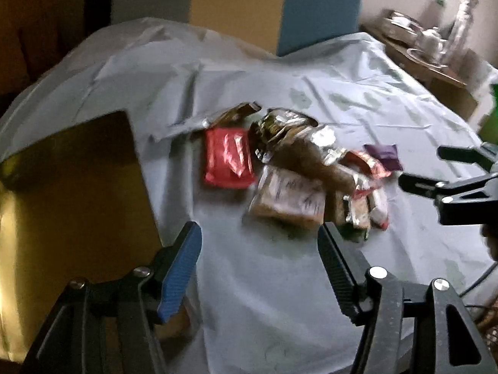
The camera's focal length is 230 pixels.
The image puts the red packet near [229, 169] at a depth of 27.7cm.
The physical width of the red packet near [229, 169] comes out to 5.5cm.
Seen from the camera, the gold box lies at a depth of 21.3cm.
